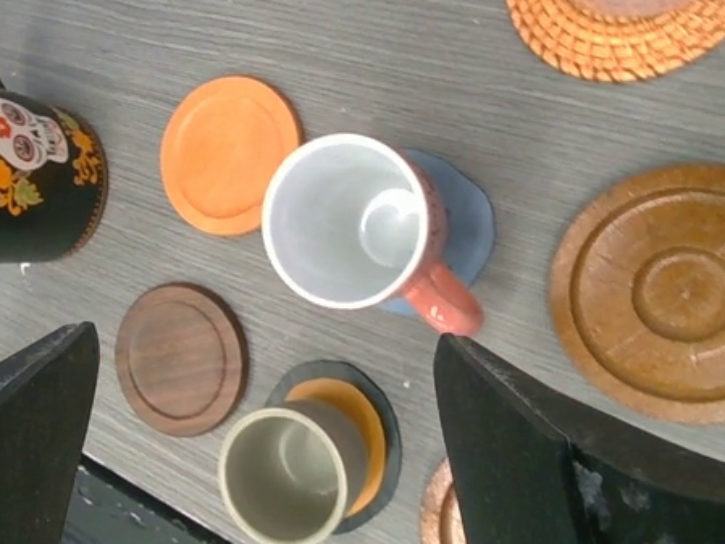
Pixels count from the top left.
distance from camera to the spot at (55, 10): 0.432 metres
range to the spot at (108, 426): 0.422 metres
measured distance the spot at (55, 10) to the spot at (108, 444): 0.283 metres
